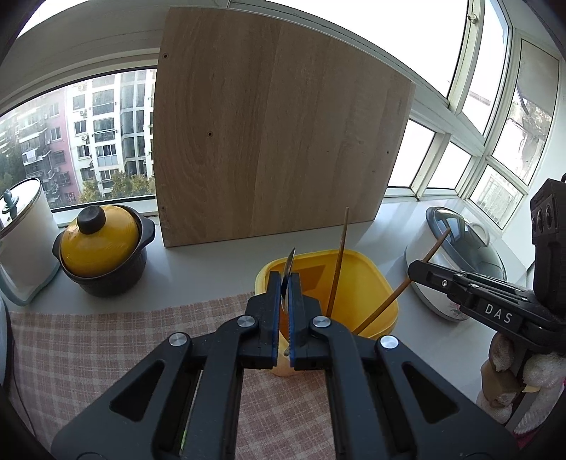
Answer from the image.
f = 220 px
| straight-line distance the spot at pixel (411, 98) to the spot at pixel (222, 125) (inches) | 18 |
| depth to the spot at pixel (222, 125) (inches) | 12 |
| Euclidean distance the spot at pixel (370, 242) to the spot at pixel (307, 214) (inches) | 7 |
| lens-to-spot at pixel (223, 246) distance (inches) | 16 |
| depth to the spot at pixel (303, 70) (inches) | 12 |
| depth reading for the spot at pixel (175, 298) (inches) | 12 |
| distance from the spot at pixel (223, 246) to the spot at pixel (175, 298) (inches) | 6 |
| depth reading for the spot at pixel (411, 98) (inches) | 16 |
